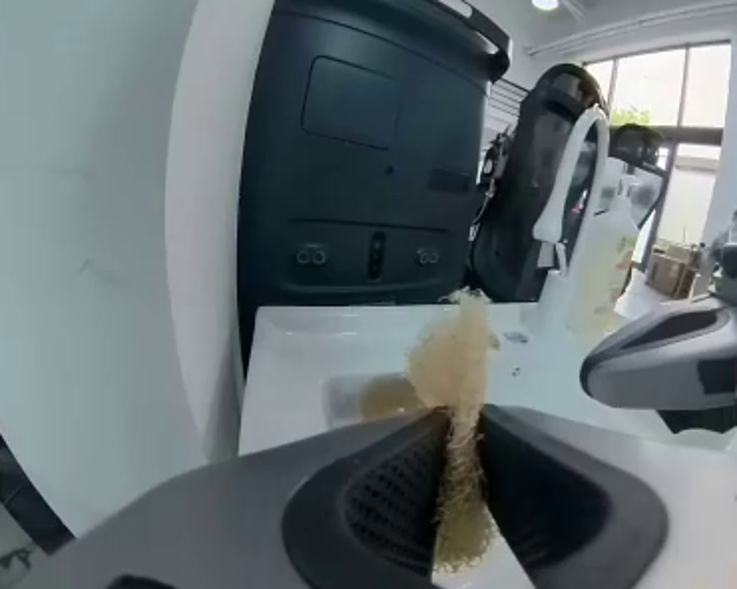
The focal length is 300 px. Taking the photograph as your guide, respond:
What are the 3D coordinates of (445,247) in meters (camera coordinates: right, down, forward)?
(0.159, -0.100, 0.617)

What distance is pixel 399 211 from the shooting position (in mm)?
536

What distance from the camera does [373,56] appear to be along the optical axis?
1.353 ft

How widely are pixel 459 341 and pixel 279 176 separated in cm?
43.2

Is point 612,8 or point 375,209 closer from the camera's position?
point 375,209

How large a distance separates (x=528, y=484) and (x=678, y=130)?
6.23m

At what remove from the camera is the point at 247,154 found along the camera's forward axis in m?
0.43

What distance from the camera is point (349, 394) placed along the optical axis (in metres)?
0.34

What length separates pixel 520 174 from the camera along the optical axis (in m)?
0.70

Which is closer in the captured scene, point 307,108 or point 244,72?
point 244,72

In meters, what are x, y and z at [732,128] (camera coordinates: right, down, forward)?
(4.761, -2.283, 1.722)

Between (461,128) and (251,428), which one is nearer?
(251,428)

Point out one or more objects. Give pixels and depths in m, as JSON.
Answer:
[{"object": "scrubber", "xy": [451, 355], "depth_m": 0.105}]

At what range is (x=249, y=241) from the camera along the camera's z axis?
47.6 centimetres

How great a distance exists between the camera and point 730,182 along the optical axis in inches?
76.56

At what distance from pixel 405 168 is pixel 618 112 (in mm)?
6629

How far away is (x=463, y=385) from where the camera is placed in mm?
100

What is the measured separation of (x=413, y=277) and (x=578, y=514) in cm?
56.1
